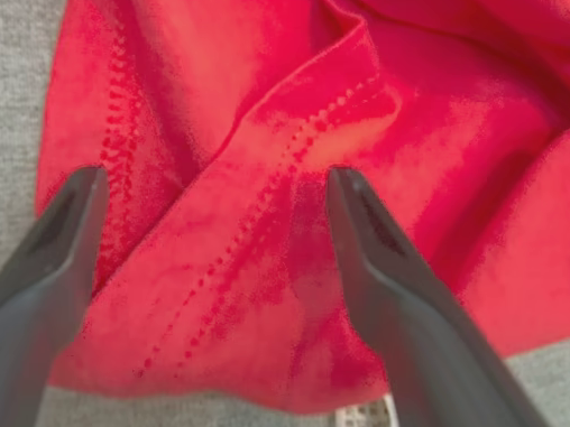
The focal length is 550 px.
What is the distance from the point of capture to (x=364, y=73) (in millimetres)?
117

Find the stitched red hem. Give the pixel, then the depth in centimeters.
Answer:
(267,285), 11.0 centimeters

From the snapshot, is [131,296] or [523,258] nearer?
[131,296]

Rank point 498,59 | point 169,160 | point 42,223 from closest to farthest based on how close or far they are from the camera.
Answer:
1. point 42,223
2. point 169,160
3. point 498,59

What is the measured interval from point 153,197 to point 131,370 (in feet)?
0.104

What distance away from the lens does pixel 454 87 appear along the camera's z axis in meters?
0.129

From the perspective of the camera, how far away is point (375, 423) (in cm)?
12.9

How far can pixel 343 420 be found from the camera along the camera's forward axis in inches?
4.91

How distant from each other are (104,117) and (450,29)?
76 millimetres

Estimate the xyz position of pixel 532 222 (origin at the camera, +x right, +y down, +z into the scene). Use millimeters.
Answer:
(50, 1, 121)

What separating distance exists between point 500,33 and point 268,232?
0.067 meters

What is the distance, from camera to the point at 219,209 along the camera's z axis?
0.340ft

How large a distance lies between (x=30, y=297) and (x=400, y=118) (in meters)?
0.088

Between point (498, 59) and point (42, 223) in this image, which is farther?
point (498, 59)

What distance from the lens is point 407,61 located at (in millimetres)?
125

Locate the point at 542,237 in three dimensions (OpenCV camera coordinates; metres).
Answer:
(0.052, 0.004, 0.122)

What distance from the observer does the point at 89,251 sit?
8.4 cm

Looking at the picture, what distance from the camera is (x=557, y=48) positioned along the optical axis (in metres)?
0.122
